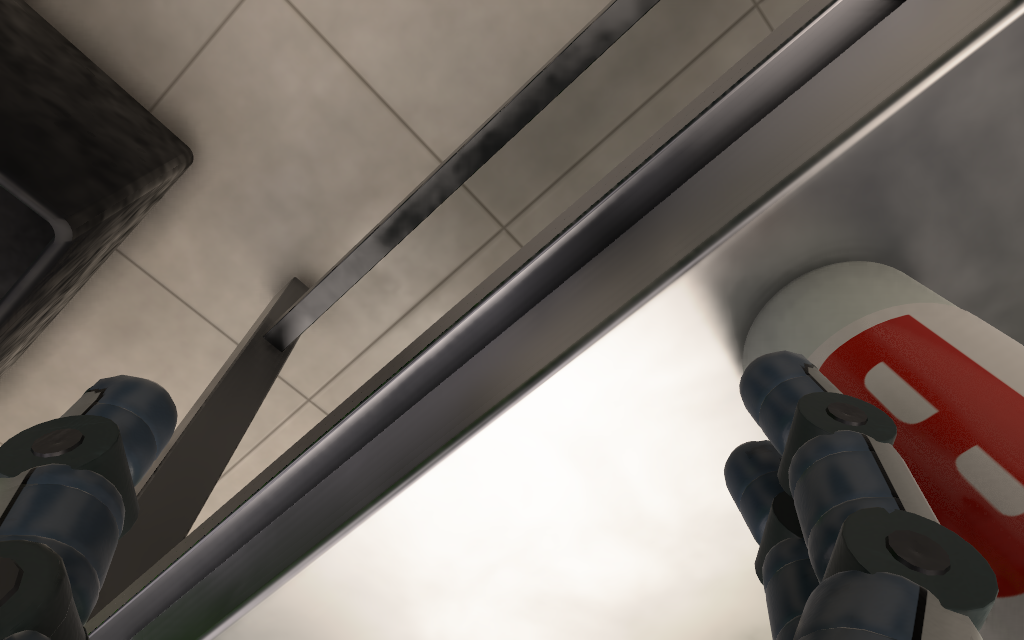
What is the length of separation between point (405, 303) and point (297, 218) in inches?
8.96

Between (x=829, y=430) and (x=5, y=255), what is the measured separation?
4.228 feet

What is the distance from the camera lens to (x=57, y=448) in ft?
0.295

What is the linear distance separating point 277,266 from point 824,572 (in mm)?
1093

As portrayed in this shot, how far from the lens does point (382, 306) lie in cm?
111.1

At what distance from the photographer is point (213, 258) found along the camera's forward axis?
3.480ft

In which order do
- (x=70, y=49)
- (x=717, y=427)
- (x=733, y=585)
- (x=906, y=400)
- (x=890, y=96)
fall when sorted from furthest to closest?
(x=70, y=49)
(x=733, y=585)
(x=717, y=427)
(x=890, y=96)
(x=906, y=400)

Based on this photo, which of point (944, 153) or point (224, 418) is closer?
point (944, 153)

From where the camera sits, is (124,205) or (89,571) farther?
(124,205)

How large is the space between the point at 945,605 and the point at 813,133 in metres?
0.147

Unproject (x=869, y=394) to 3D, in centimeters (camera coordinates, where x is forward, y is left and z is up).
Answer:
(13.5, -7.6, -1.6)

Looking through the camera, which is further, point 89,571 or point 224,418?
point 224,418

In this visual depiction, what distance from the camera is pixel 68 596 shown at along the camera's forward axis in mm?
71

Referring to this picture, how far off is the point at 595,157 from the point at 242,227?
23.21 inches

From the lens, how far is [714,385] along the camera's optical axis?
7.78 inches

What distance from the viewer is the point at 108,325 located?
110.8 centimetres

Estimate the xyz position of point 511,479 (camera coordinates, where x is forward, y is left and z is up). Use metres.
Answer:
(0.211, 0.000, -0.054)

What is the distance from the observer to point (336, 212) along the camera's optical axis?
103.4cm

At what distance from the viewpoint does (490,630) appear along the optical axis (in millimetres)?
244

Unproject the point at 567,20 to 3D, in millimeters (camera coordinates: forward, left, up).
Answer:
(921, -81, 438)

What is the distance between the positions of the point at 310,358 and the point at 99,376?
15.26 inches

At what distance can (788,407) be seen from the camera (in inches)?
3.92

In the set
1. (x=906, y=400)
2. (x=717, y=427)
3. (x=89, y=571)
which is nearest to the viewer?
(x=89, y=571)
